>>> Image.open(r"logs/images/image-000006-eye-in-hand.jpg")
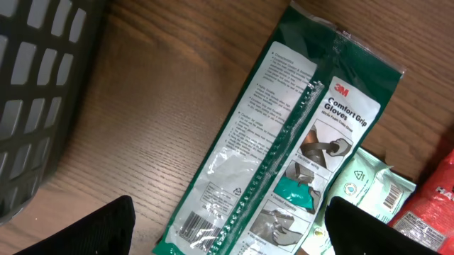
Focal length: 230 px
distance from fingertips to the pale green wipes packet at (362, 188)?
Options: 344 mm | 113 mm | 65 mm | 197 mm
197 mm
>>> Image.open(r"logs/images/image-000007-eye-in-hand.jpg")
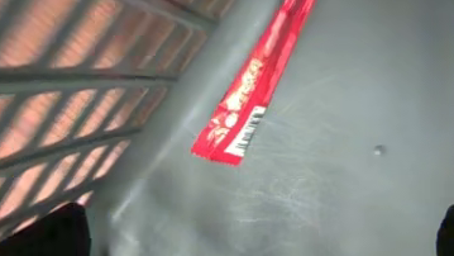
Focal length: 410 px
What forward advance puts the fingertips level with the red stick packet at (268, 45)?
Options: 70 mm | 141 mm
141 mm
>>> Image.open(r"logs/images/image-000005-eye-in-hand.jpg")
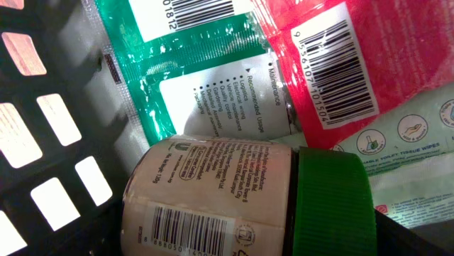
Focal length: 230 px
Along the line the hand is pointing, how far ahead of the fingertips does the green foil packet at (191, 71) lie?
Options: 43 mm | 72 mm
43 mm
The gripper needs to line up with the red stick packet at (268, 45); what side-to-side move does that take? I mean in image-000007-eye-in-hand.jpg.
5 mm to the right
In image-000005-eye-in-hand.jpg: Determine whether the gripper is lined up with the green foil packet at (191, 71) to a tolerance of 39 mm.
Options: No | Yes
No
